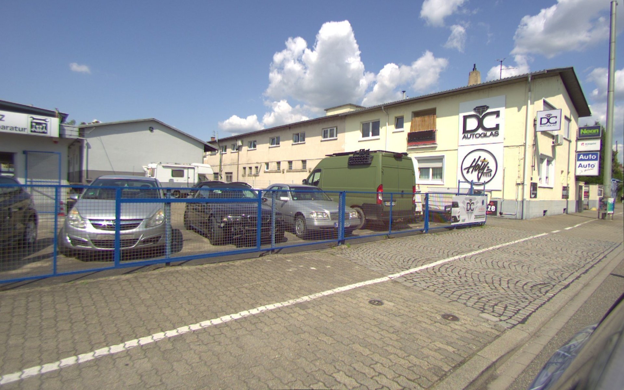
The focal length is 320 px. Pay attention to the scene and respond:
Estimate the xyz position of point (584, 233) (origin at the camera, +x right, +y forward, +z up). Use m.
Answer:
(10.22, 11.91, -1.50)

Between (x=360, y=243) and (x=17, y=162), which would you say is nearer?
(x=360, y=243)

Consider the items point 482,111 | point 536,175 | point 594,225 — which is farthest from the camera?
point 482,111

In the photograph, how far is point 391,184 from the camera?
1046 centimetres

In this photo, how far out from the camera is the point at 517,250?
25.5 feet

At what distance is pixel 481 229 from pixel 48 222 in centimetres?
1212

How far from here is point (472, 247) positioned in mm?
8002

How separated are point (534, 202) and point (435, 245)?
12233mm

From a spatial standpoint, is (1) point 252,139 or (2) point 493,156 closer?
(2) point 493,156

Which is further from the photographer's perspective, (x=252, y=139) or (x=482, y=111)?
(x=252, y=139)

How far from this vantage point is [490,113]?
59.6 ft

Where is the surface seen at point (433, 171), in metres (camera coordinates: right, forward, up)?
(8.23, 21.11, 1.25)

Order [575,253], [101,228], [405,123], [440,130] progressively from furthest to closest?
[405,123], [440,130], [575,253], [101,228]

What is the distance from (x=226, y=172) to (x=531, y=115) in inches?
1371

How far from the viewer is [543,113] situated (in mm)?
16486

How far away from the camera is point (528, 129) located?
16784 millimetres

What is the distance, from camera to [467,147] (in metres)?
19.1

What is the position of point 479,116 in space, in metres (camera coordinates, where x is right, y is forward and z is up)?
(9.87, 18.52, 4.12)

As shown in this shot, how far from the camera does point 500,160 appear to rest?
17.7m

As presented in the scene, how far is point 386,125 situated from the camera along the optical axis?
23522mm

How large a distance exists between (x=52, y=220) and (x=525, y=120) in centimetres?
1987

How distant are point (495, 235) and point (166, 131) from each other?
30849 mm

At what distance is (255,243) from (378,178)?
4558mm
